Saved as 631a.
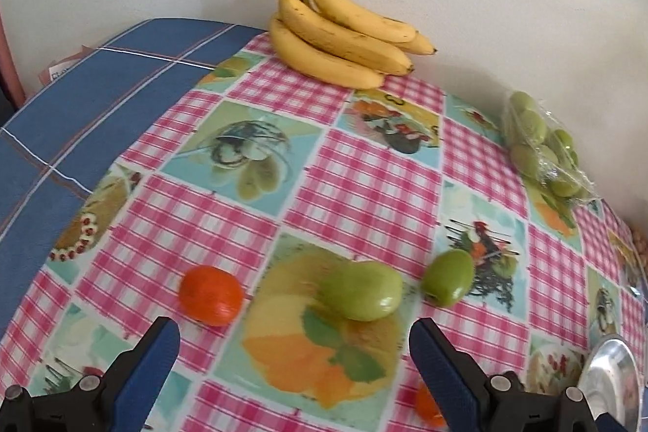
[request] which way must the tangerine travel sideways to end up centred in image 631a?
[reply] right
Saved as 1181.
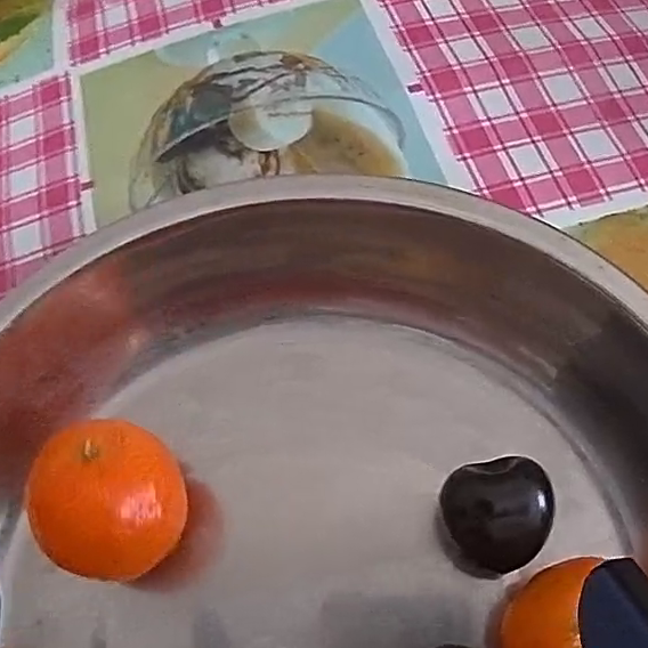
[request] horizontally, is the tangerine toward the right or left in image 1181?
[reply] left
